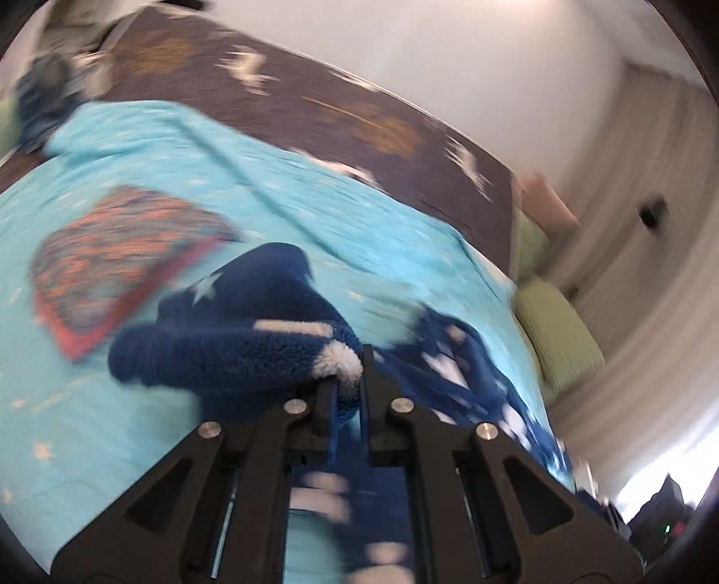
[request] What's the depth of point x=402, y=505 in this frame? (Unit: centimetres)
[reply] About 17.9 centimetres.
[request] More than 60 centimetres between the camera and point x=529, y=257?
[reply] Yes.
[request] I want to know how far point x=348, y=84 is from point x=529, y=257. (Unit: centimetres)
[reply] Close to 111.8 centimetres.
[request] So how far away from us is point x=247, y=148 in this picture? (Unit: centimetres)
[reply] The depth is 61.7 centimetres.
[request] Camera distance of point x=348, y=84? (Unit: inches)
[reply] I'd say 32.7 inches.
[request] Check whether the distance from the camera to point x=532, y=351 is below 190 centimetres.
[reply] Yes.
